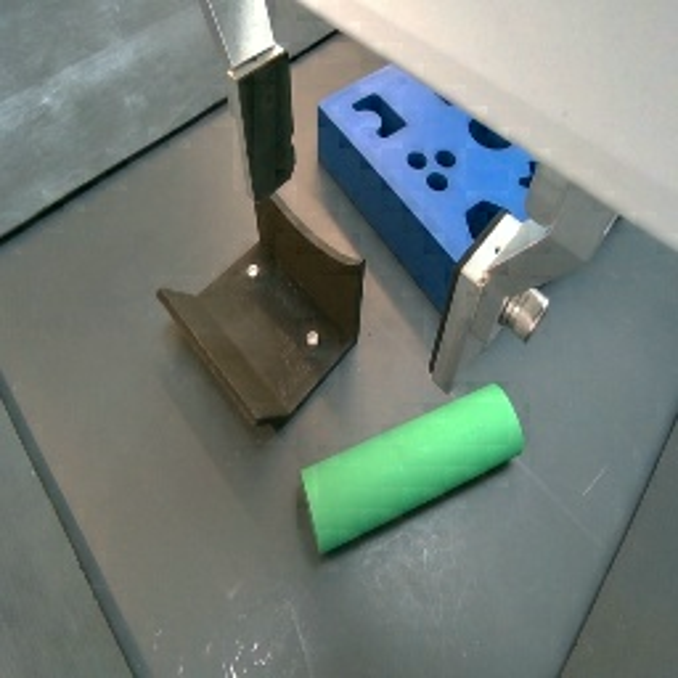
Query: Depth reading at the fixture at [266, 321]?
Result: Roughly 13.5 inches from the viewpoint.
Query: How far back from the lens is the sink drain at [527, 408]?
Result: I can't find the sink drain in this picture.
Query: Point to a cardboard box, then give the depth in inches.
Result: I don't see a cardboard box.
